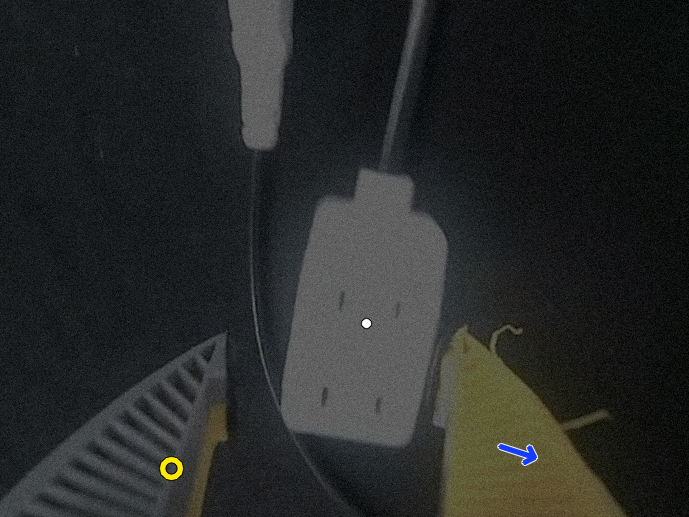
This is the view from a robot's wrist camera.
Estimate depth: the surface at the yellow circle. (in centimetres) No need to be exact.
about 9 centimeters
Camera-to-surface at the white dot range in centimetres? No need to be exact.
about 13 centimeters
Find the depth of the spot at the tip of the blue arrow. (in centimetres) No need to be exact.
about 10 centimeters
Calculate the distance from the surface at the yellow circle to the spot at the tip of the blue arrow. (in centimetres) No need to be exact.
about 5 centimeters
